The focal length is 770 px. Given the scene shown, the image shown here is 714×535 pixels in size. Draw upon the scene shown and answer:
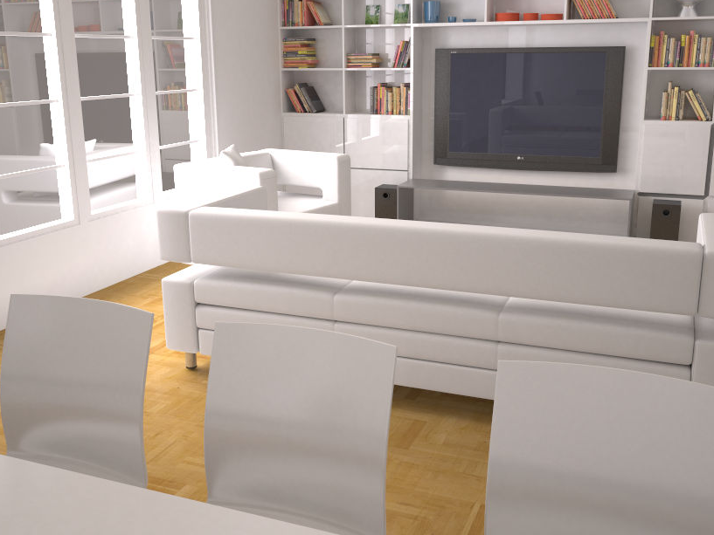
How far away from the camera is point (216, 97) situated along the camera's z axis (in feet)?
21.0

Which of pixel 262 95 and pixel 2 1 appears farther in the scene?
pixel 262 95

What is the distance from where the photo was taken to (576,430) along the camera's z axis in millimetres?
1614

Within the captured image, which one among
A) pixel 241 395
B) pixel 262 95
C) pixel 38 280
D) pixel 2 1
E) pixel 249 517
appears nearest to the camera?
pixel 249 517

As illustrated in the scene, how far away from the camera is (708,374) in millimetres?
2955

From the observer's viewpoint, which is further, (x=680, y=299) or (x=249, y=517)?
(x=680, y=299)

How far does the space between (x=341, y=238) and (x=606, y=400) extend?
6.31 ft

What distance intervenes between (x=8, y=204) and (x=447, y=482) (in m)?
3.17

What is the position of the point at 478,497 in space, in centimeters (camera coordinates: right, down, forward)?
(44, 83, 283)

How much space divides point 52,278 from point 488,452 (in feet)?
10.3

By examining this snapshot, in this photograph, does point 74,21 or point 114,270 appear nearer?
point 74,21

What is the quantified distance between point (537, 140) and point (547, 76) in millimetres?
570

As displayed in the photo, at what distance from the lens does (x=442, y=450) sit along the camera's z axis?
3.16m

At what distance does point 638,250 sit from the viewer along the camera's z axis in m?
2.94

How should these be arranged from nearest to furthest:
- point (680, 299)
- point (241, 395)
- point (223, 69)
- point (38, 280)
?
point (241, 395) < point (680, 299) < point (38, 280) < point (223, 69)

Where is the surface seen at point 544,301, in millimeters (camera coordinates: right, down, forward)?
(805, 146, 3337)

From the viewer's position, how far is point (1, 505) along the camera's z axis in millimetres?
1512

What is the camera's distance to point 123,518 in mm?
1465

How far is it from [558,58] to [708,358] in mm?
4338

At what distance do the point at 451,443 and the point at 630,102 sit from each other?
4477mm

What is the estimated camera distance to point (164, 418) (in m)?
3.47

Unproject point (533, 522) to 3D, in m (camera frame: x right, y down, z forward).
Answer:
(0.37, 0.54, 1.65)

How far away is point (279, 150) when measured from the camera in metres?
6.07
